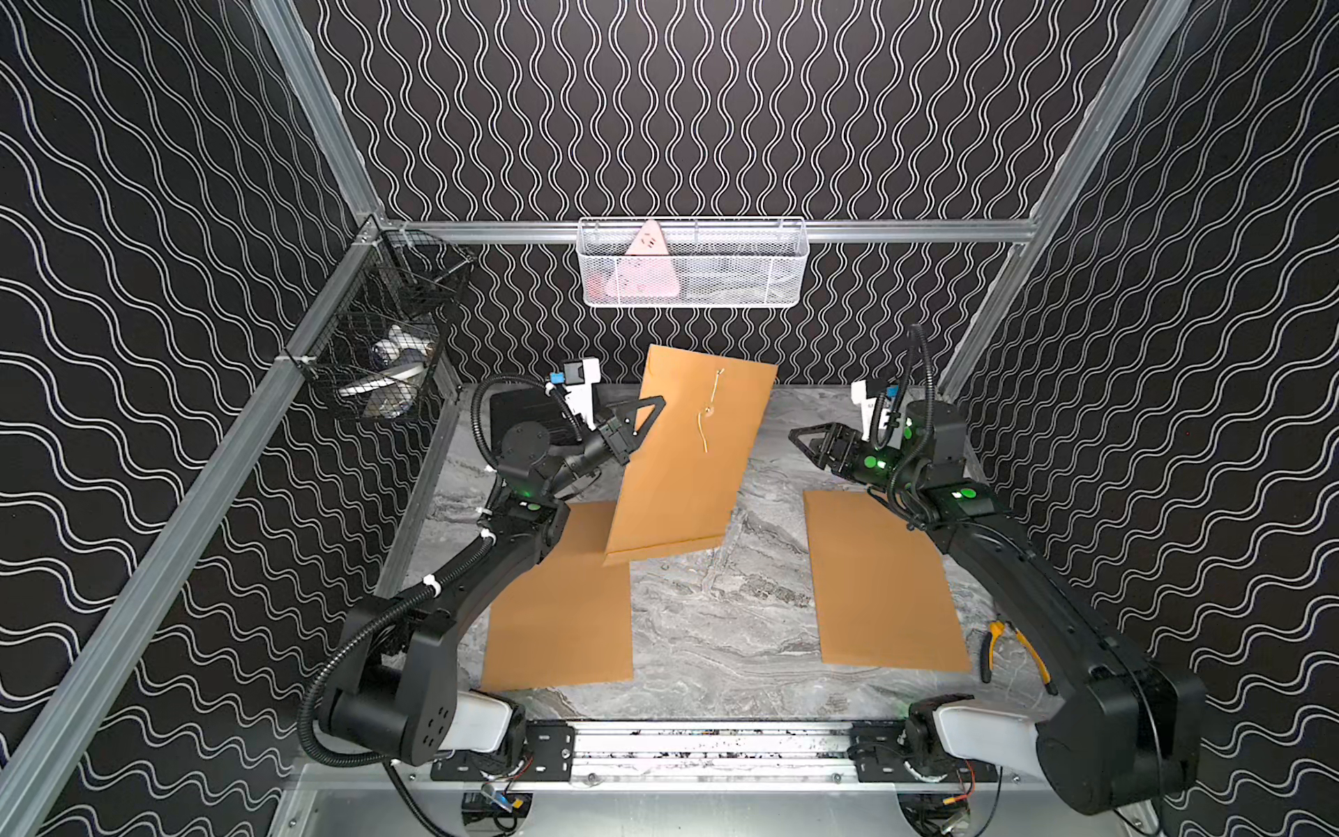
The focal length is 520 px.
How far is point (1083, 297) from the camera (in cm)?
85.0
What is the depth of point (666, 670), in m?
0.836
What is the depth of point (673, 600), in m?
0.907
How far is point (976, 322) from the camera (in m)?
1.114
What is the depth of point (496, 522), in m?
0.613
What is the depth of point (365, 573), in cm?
92.9
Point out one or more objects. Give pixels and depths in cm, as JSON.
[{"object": "black wire mesh basket", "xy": [372, 349], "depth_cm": 85.6}, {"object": "white wire mesh basket", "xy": [768, 265], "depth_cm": 87.2}, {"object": "white object in black basket", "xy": [399, 358], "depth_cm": 88.2}, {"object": "yellow handled pliers", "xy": [986, 669], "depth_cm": 82.0}, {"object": "pink triangular board", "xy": [646, 270], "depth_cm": 87.9}]
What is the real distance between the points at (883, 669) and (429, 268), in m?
1.096
